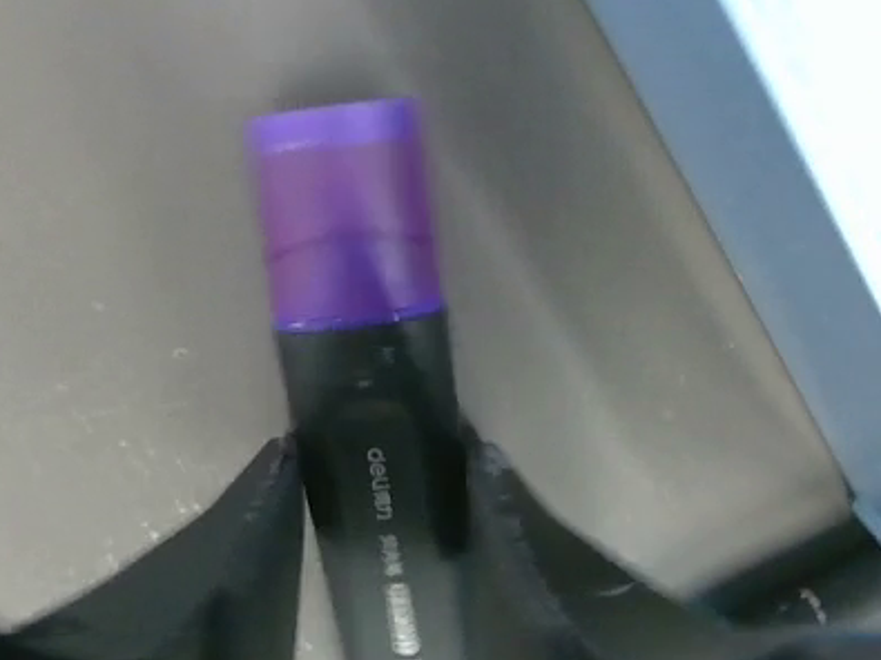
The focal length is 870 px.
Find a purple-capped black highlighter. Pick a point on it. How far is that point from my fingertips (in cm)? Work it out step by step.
Where the fingertips would meet: pixel (384, 461), depth ≈ 14.9 cm
Purple-capped black highlighter: pixel (346, 212), depth ≈ 11.9 cm
Forward = object depth - fingertip depth = 11.9 - 14.9 = -3.0 cm
Right of the fingertips ≈ -0.5 cm
Down from the fingertips ≈ -3.8 cm
Straight-line distance = √(forward² + right² + down²) = √((-3.0)² + (-0.5)² + (-3.8)²) = 4.9 cm
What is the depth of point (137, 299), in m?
0.147
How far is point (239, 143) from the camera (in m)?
0.139
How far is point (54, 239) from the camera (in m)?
0.145
